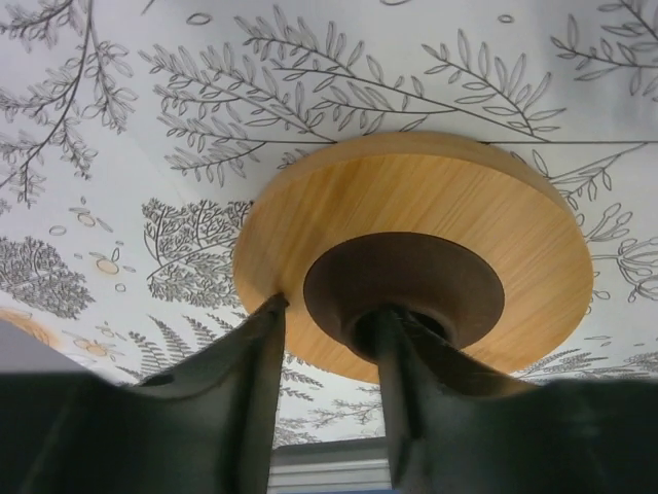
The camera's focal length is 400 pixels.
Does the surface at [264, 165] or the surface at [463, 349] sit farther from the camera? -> The surface at [463, 349] is the more distant one.
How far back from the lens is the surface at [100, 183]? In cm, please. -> I'd say 13.4 centimetres.
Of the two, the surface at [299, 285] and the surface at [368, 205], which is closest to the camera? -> The surface at [368, 205].
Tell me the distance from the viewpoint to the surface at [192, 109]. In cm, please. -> That's 11.1 centimetres.
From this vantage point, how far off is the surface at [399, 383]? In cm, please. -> Close to 8.9 centimetres.
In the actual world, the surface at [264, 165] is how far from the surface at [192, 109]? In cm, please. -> I'd say 2.5 centimetres.
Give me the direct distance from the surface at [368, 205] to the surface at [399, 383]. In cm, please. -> Estimated: 4.8 centimetres.
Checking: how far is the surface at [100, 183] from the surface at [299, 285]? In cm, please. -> I get 7.5 centimetres.
